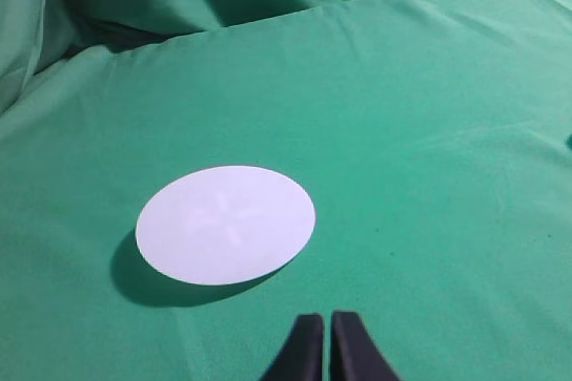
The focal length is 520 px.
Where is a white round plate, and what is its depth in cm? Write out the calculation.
Pixel: (227, 224)
Edge pixels: (137, 225), (313, 225)
Size in pixels = 313 − 137 = 176 px
True size ≈ 11.9 cm
Distance = focal length × true size / size in pixels = 520 × 11.9 / 176 = 35.2 cm
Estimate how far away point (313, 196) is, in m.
0.371
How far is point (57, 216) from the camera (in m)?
0.400
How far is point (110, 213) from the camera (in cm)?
39.2
